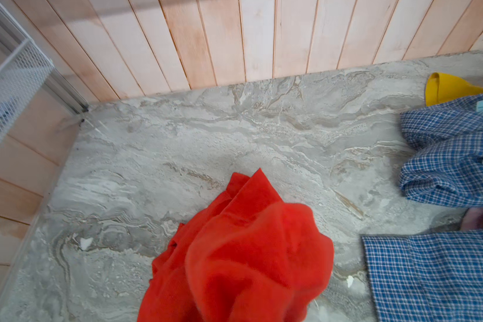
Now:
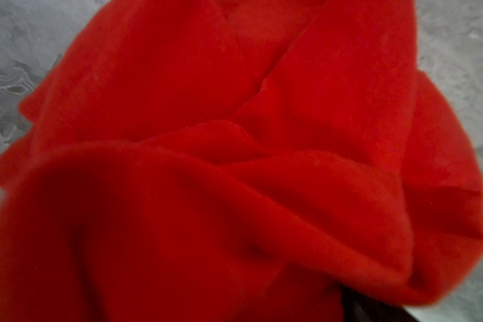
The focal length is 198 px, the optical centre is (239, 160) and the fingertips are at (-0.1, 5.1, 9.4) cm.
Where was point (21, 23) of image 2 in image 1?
[150, 198]
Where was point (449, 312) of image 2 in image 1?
[337, 311]
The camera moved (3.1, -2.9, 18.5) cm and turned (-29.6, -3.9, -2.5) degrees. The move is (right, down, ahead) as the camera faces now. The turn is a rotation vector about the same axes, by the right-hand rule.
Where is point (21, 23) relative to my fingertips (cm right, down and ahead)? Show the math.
Same point in image 1: (150, 198)
Lens distortion: small
With the camera's turn undone = (150, 198) rotated by (29.6, 3.9, 2.5) degrees = (163, 89)
Disparity in x = 163 - 21 = 142 px
Pixels from centre = 163 - 239 = -76 px
Depth = (focal length * move right - pixels from centre * move ahead) / disparity = (198 * 3.1 - (-76) * 18.5) / 142 = (613.8 - (-1406)) / 142 = 2019.8 / 142 = 14.2 cm
Right of the camera: about -15.6 cm
Down from the camera: about -9.2 cm
From the fingertips = (right, down, depth) - fingertips = (-15.6, -9.2, 14.2) - (-0.1, 5.1, 9.4) = (-15.5, -14.3, 4.8) cm
Is that point where the fingertips would close? no
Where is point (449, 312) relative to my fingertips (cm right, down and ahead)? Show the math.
Same point in image 1: (337, 311)
Lens distortion: small
With the camera's turn undone = (337, 311) rotated by (29.6, 3.9, 2.5) degrees = (329, 192)
Disparity in x = 329 - 449 = -120 px
Pixels from centre = 329 - 239 = 90 px
Depth = (focal length * move right - pixels from centre * move ahead) / disparity = (198 * 3.1 - 90 * 18.5) / (-120) = (613.8 - 1665) / (-120) = -1051.2 / (-120) = 8.8 cm
Right of the camera: about 9.5 cm
Down from the camera: about 6.3 cm
From the fingertips = (right, down, depth) - fingertips = (9.5, 6.3, 8.8) - (-0.1, 5.1, 9.4) = (9.6, 1.2, -0.6) cm
Is that point where the fingertips would close? no
